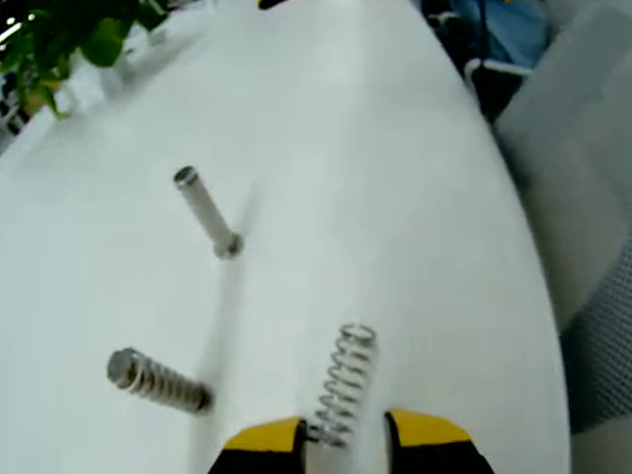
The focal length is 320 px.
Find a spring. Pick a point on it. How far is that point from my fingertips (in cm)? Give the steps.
Where the fingertips would meet: at (349, 418), depth ≈ 11.6 cm
Spring: at (343, 382), depth ≈ 13.2 cm
Ahead = object depth - fingertip depth = 13.2 - 11.6 = 1.6 cm
Right of the fingertips ≈ -0.2 cm
Down from the fingertips ≈ -1.0 cm
Distance = √(ahead² + right² + down²) = √(1.6² + (-0.2)² + (-1.0)²) = 1.9 cm
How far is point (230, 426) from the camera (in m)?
0.125
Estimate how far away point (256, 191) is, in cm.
19.9
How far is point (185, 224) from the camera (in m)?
0.192
